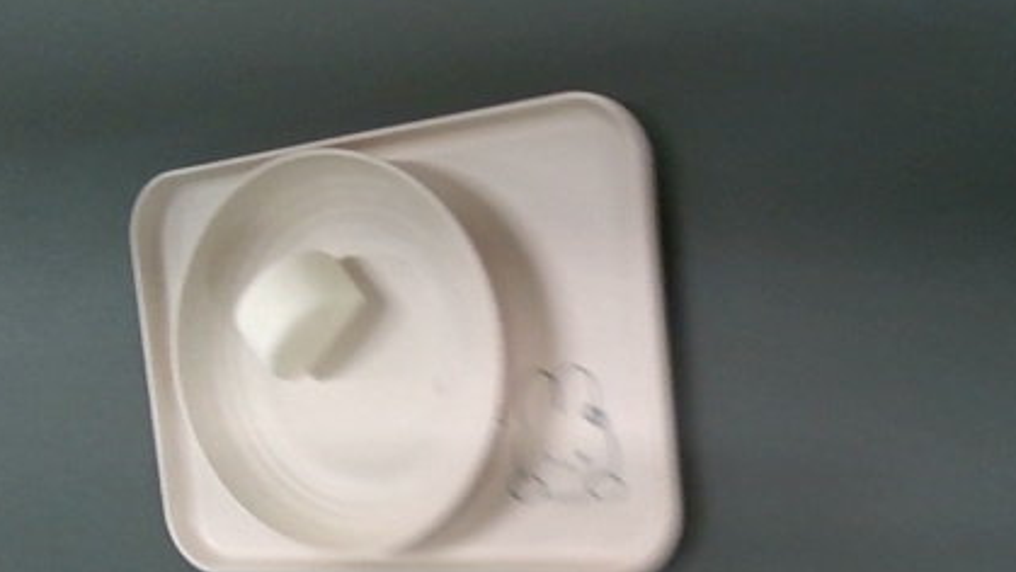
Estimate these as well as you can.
Centered and lined up on top of the tray @ (597, 231), would the bun extend past both ends of it? no
Of the left or right border of the picture, which does the bun sit nearer to? left
Which would need a bigger patch of clear table to be put down, the tray @ (597, 231) or the bun? the tray
